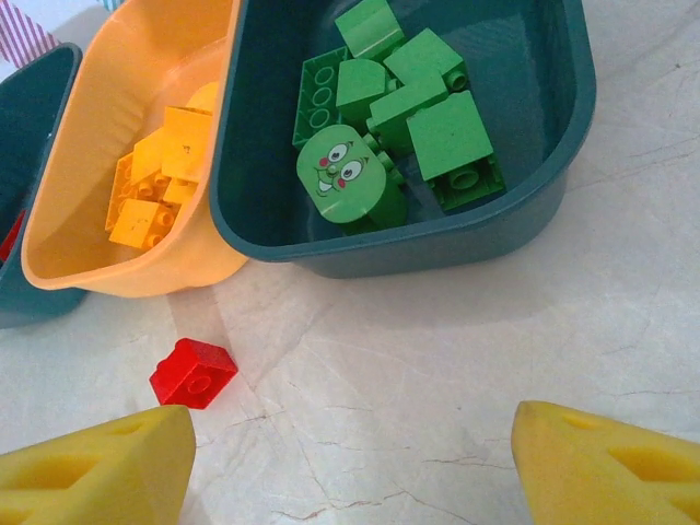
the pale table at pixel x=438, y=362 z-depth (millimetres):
194
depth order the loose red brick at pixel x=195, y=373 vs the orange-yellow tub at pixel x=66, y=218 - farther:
orange-yellow tub
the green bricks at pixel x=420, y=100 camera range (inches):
8.2
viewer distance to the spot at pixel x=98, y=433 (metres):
0.076
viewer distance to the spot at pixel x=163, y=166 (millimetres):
246
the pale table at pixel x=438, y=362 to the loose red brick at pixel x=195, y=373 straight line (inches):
4.9
